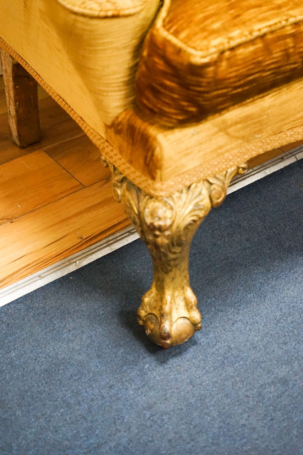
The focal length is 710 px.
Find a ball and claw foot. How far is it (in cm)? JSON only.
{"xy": [170, 250], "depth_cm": 107.6}
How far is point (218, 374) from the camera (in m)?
1.154
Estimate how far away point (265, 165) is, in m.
1.571
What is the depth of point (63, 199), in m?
1.511
